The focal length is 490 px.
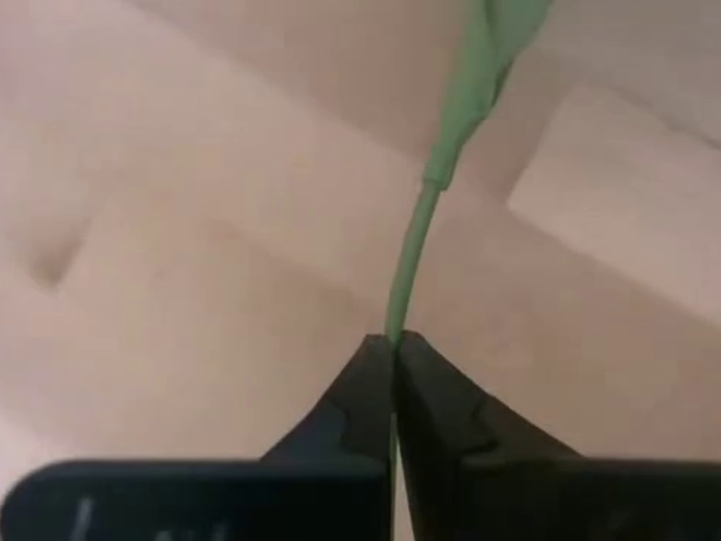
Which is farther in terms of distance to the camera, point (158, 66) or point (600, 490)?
point (158, 66)

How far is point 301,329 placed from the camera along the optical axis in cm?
15.2

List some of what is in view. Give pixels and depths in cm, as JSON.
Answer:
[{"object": "thin green flower stalk", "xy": [419, 247], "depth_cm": 14.8}, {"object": "broader green leaf", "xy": [491, 44], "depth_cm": 14.2}]

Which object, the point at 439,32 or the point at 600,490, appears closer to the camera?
the point at 600,490

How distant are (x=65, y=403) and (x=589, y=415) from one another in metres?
0.17

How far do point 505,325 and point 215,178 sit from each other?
100 millimetres

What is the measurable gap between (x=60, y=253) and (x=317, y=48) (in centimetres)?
10.5

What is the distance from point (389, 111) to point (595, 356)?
9.6 cm

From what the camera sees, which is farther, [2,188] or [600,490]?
[2,188]

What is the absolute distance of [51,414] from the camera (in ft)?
0.52

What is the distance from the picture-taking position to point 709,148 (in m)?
0.14

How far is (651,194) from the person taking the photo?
14.4 centimetres

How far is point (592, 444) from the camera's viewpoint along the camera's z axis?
0.15 meters

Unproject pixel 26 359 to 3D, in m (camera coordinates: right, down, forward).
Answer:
(-0.112, 0.030, 0.157)

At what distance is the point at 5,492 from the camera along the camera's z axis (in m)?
0.16

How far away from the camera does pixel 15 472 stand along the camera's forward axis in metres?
0.16

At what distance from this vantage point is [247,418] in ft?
0.51

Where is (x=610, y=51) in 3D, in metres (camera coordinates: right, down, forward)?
(0.072, -0.063, 0.141)
